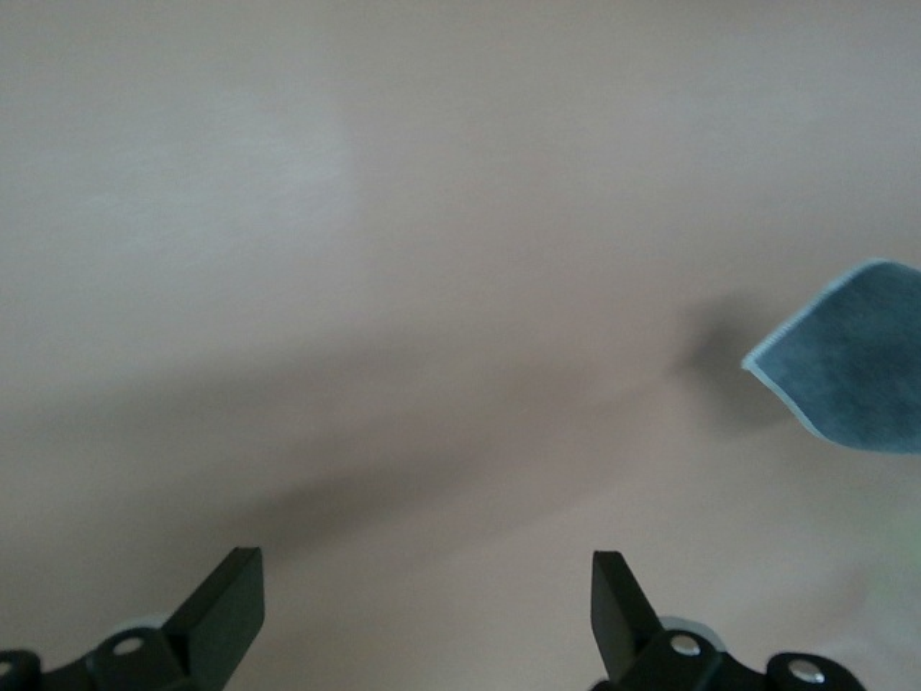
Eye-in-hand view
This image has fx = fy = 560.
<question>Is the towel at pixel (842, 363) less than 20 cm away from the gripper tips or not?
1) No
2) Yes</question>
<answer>1</answer>
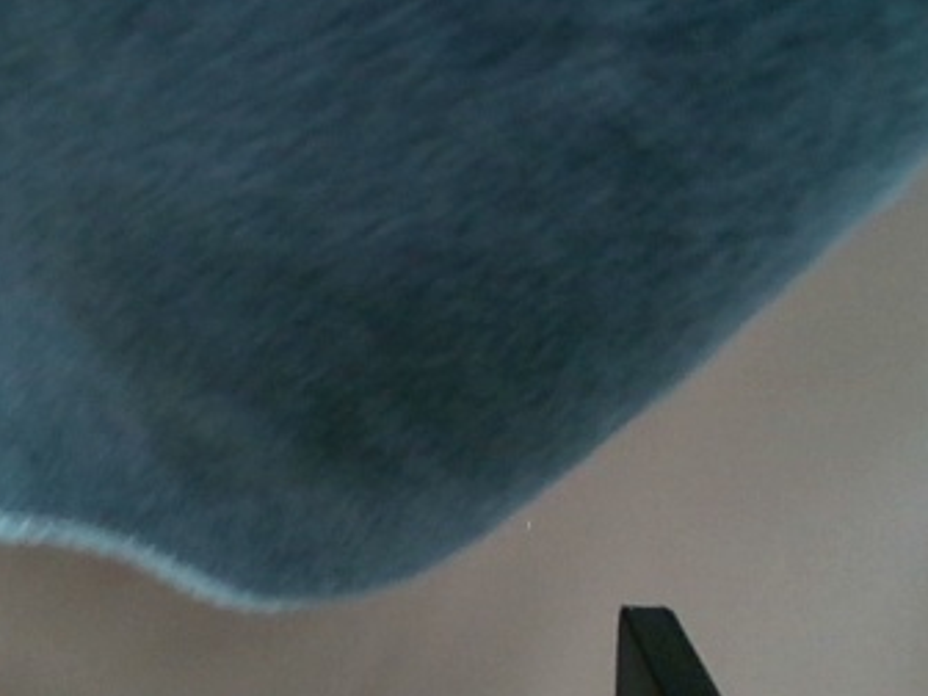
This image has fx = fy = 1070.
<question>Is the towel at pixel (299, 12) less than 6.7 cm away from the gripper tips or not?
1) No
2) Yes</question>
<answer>1</answer>
